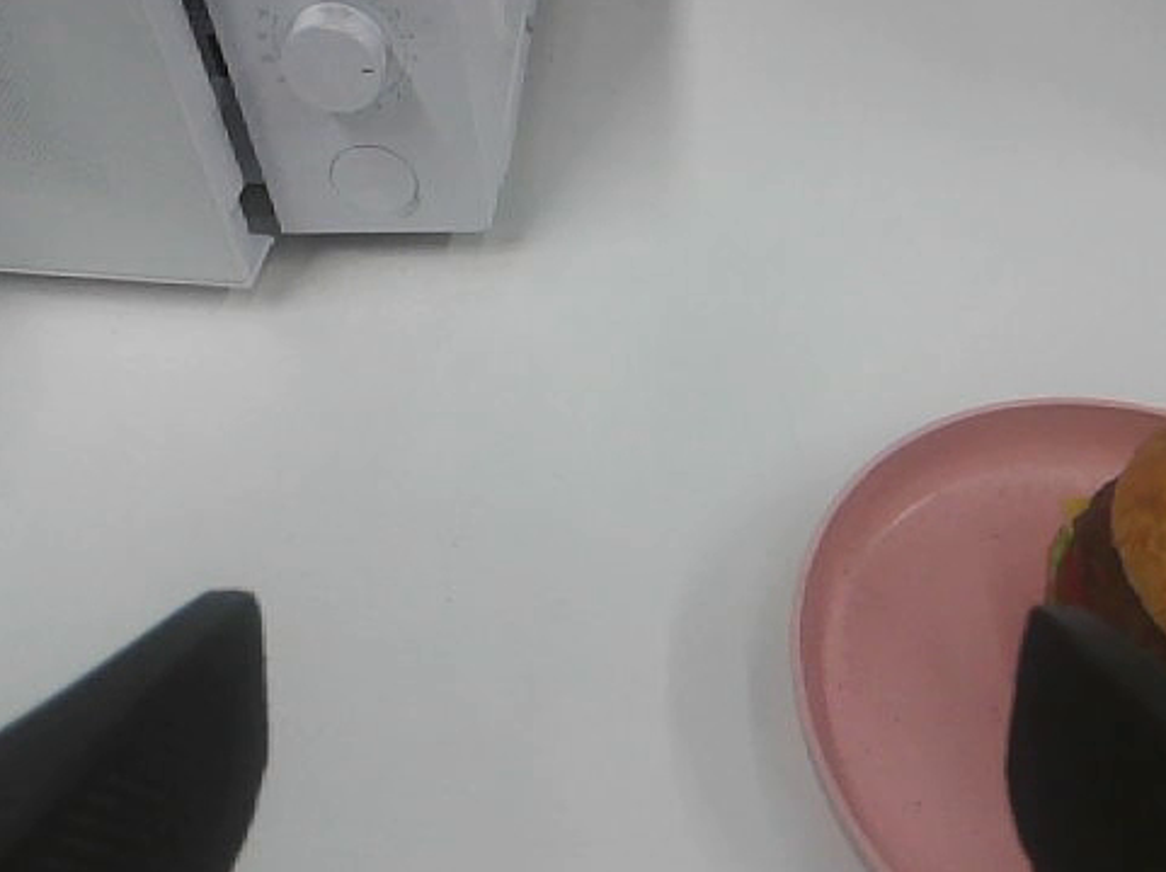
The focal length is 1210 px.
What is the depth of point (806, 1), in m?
0.649
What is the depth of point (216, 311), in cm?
50.4
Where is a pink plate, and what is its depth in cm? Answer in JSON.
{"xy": [922, 587], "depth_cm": 38.2}
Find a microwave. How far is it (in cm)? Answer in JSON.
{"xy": [168, 49], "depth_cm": 44.0}
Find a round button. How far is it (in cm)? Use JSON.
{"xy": [372, 180], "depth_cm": 49.8}
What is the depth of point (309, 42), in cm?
43.5
